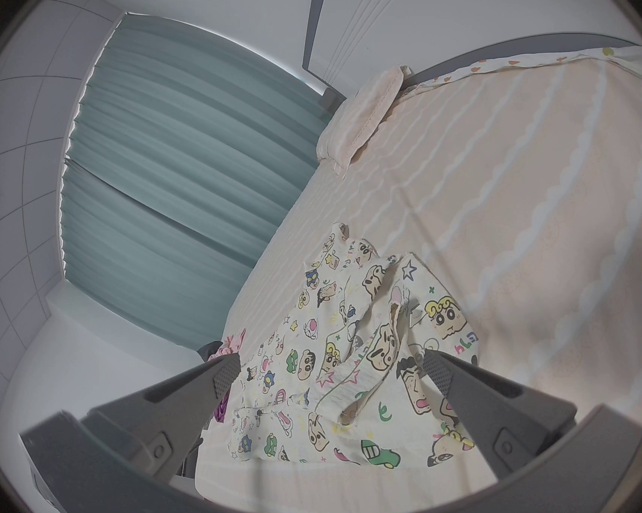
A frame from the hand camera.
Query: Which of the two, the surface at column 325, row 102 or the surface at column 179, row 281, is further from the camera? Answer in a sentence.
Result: My answer is the surface at column 179, row 281.
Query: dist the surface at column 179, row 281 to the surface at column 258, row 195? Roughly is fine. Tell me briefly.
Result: approx 1.3 metres
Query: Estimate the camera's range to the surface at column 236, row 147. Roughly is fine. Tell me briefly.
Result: Somewhere near 1.3 metres.
